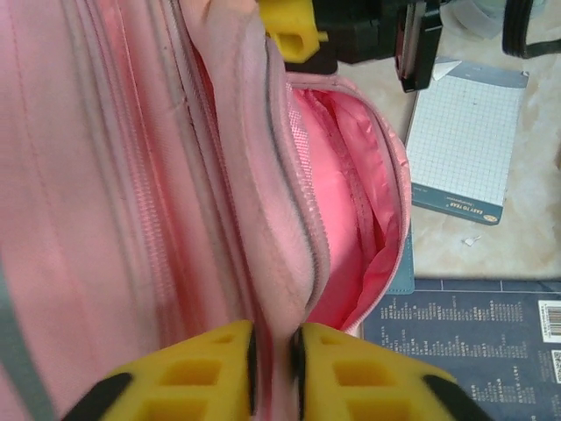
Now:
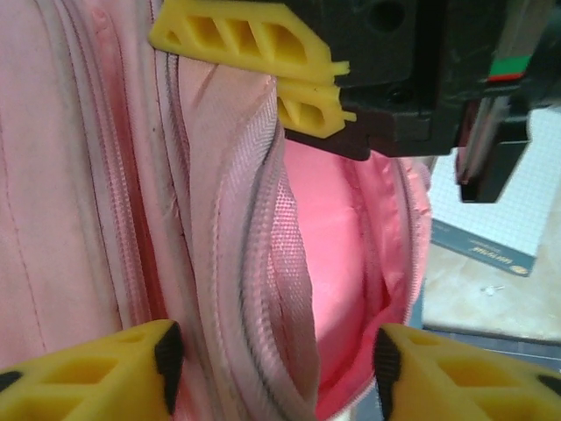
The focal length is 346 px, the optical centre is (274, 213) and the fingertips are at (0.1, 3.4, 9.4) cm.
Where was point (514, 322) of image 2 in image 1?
[494, 266]
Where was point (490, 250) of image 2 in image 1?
[464, 204]
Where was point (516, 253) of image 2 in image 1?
[486, 204]
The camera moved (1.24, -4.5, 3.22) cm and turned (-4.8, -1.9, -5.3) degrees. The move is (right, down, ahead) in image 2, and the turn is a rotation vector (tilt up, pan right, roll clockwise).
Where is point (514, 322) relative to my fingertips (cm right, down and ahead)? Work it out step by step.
In image 1: (494, 266)
Lens distortion: small
Without the rotation = (494, 266) rotated by (4.8, 1.9, 5.3) degrees = (503, 258)
Parallax in y = 258 - 322 = -64 px
Pixels from centre = 258 - 213 = 45 px
Depth = (focal length * move down - pixels from centre * move ahead) / parallax = (346 * (-4.5) - 45 * 3.22) / (-64) = (-1557 - 144.9) / (-64) = -1701.9 / (-64) = 26.6 cm
Right of the camera ≈ 18.8 cm
Down from the camera ≈ 8.5 cm
Offset = (right, down, depth) - fingertips = (18.8, 8.5, 26.6) - (0.1, 3.4, 9.4) = (18.7, 5.1, 17.2) cm
Between the fingers? no
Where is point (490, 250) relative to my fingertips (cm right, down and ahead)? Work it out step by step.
In image 1: (464, 204)
Lens distortion: small
Without the rotation = (464, 204) rotated by (4.8, 1.9, 5.3) degrees = (481, 193)
Parallax in y = 193 - 250 = -57 px
Pixels from centre = 193 - 213 = -20 px
Depth = (focal length * move down - pixels from centre * move ahead) / parallax = (346 * (-4.5) - (-20) * 3.22) / (-57) = (-1557 - (-64.4)) / (-57) = -1492.6 / (-57) = 26.2 cm
Right of the camera ≈ 16.5 cm
Down from the camera ≈ 2.8 cm
Offset = (right, down, depth) - fingertips = (16.5, 2.8, 26.2) - (0.1, 3.4, 9.4) = (16.4, -0.6, 16.8) cm
Between the fingers? no
